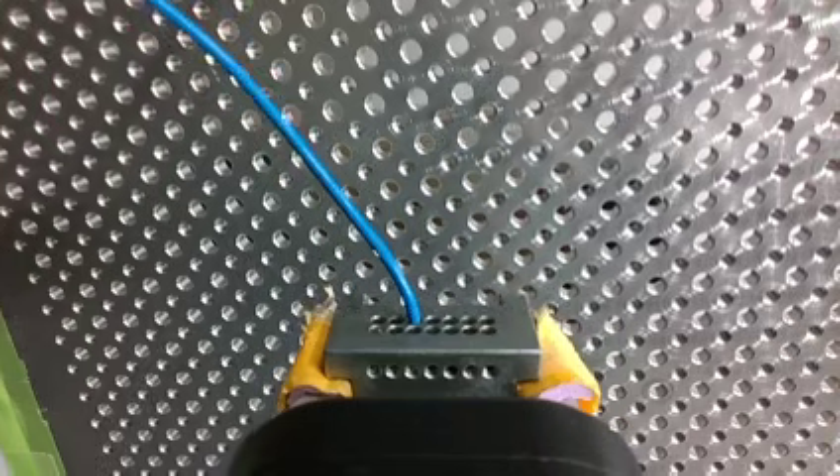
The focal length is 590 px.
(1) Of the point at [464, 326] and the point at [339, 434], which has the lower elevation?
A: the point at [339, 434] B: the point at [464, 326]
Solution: B
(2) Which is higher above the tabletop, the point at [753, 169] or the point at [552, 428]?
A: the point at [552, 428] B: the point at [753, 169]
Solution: A
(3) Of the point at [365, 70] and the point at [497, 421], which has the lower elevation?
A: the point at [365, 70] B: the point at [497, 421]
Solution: A
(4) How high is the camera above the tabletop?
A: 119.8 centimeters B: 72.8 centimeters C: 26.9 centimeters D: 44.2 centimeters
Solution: C
